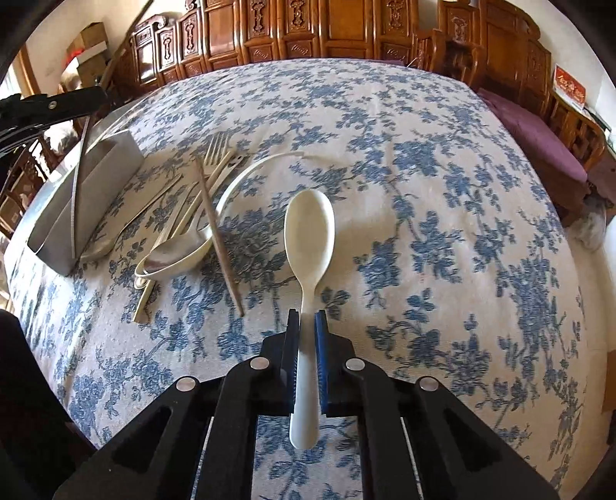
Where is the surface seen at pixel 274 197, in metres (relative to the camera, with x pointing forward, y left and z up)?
(0.185, 0.026, 0.050)

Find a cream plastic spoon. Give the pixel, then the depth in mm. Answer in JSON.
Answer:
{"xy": [310, 234], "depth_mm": 157}

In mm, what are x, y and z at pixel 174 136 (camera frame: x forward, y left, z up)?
(283, 201, 187)

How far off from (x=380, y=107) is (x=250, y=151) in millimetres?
192

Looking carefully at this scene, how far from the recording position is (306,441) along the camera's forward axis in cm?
8.8

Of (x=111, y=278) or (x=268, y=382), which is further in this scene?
(x=111, y=278)

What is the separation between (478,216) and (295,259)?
0.157 metres

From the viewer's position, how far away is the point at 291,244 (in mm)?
153

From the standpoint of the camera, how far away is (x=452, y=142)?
21.8 cm

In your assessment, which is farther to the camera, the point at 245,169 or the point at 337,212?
the point at 245,169

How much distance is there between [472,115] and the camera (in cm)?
26.7

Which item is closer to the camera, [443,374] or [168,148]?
[443,374]

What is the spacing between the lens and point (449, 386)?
102 millimetres

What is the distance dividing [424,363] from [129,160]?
374 millimetres

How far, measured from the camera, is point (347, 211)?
0.171m

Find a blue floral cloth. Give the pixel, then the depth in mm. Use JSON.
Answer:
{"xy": [424, 172], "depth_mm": 189}

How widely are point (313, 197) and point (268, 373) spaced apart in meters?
0.128

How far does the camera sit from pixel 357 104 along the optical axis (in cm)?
27.1

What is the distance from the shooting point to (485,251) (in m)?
0.143
